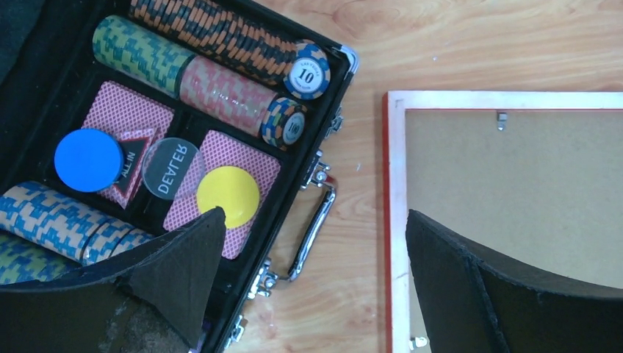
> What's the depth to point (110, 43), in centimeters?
23.2 cm or so.
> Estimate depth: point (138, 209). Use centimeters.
25.5 cm, roughly.
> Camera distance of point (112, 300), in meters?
Estimated at 0.067 m.
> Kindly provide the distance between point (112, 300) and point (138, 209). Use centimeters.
21.3 cm or so.
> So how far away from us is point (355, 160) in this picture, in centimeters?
Roughly 29.0 cm.
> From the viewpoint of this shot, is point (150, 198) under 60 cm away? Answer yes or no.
Yes.
